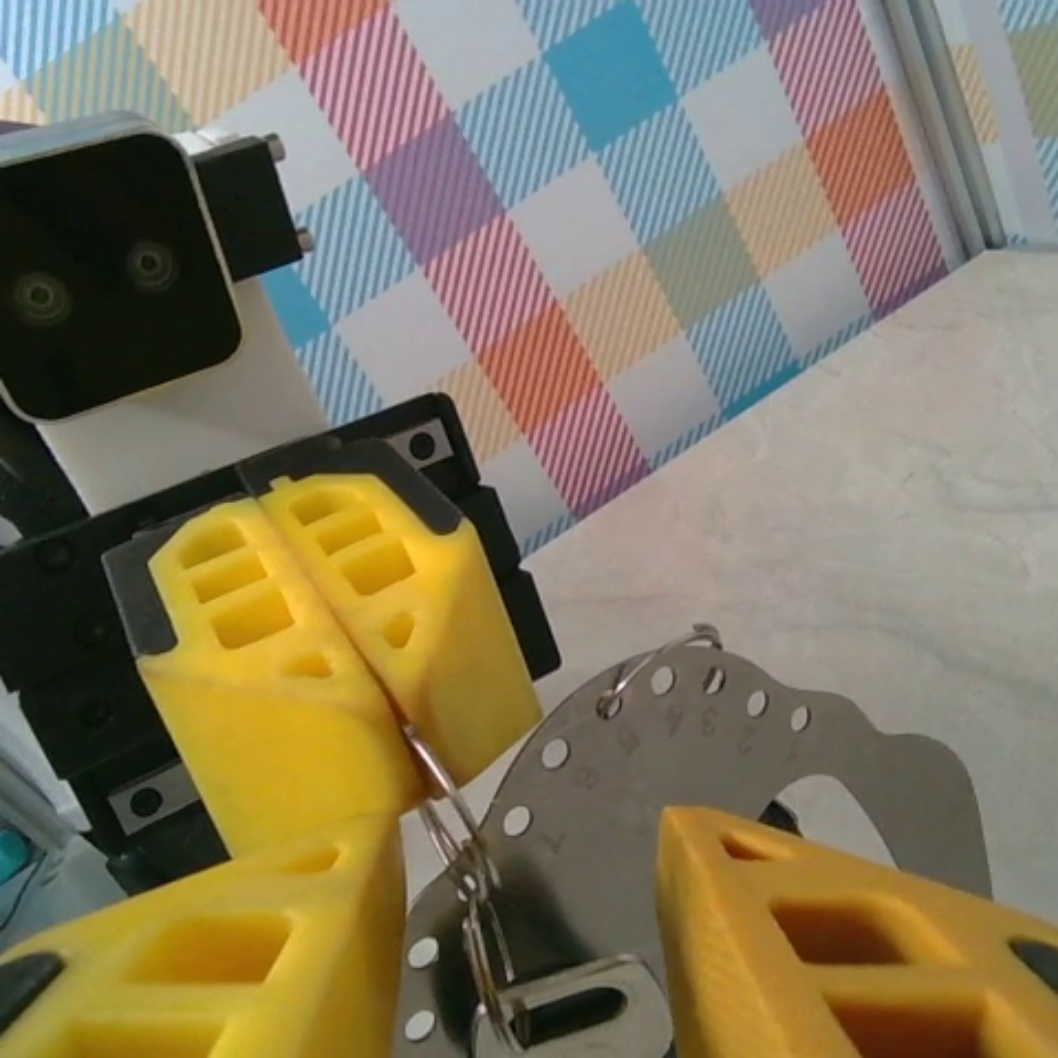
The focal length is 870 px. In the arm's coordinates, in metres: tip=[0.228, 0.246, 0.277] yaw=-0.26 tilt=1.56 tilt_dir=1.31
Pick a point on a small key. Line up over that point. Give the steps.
Small key: pixel (644, 1008)
Going straight down, the gripper lands at: (621, 982)
Offset right in the image: about -0.001 m
Offset up in the image: about 0.003 m
Image right, in the arm's axes = (cos(yaw), sin(yaw)) = (cos(-0.26), sin(-0.26)) = (0.966, -0.257)
Image up, in the arm's axes = (-sin(yaw), cos(yaw)) = (0.257, 0.966)
Move = offset right * image right + offset up * image up = -0.001 * (0.966, -0.257) + 0.003 * (0.257, 0.966) = (0.000, 0.003) m
Goal = tip + move = (0.228, 0.246) + (0.000, 0.003) = (0.228, 0.249) m
Distance to move = sqrt(0.000^2 + 0.003^2) = 0.003 m
Lined up to begin with (within 0.02 m)? 0.003 < 0.02, so yes
